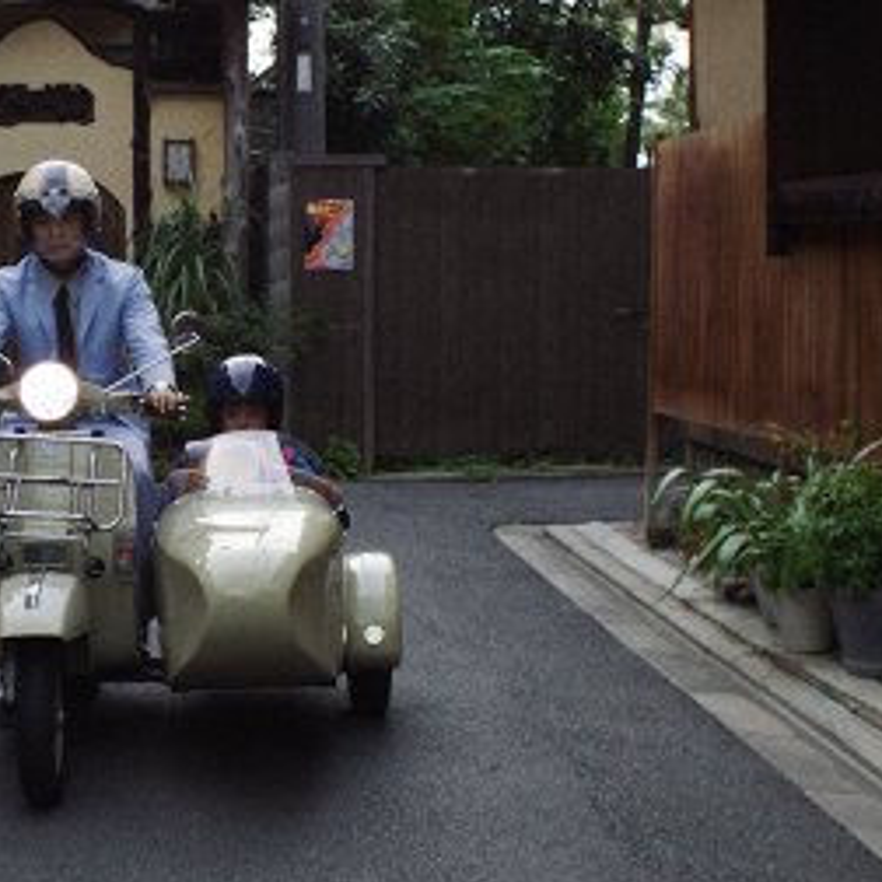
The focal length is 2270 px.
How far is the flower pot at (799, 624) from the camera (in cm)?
927.3
